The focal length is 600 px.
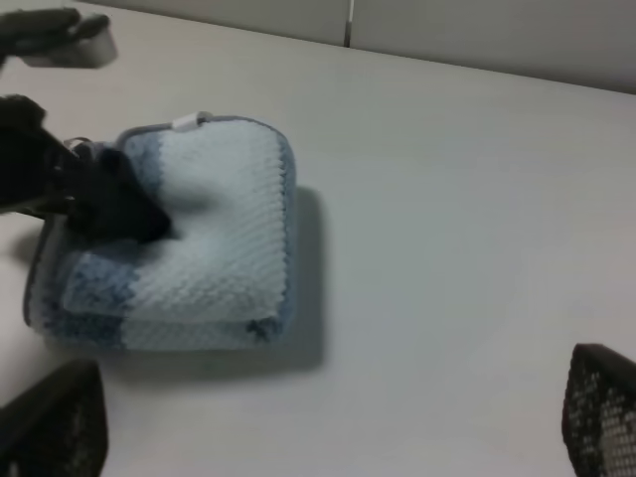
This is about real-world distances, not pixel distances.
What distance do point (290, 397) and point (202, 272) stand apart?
0.338 ft

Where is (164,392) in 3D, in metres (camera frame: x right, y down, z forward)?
(-0.103, 0.100, 0.401)

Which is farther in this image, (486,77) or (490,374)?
(486,77)

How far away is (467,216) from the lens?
524 mm

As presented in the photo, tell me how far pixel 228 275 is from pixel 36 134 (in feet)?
0.44

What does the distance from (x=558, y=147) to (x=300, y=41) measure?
0.30 m

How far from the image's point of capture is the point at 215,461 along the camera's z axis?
0.37 m

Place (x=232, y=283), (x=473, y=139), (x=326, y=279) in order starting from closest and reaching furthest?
(x=232, y=283)
(x=326, y=279)
(x=473, y=139)

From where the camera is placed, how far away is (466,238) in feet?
1.66

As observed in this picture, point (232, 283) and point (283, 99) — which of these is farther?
point (283, 99)

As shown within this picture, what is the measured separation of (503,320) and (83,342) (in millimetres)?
298

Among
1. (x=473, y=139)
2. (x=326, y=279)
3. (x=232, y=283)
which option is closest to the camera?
(x=232, y=283)

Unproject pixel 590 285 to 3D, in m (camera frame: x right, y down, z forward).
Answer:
(0.213, 0.036, 0.482)

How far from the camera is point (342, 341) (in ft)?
1.42

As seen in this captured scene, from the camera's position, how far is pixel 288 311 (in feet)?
1.33

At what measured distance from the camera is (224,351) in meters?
0.42

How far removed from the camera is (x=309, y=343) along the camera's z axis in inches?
16.97

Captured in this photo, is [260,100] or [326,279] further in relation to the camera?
[260,100]

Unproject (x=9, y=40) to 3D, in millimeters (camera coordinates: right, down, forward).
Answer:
(-159, -102, 312)

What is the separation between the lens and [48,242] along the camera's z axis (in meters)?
0.39

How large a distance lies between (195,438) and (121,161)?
7.05 inches

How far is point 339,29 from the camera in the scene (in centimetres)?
69.3

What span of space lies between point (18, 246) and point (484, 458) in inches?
14.69
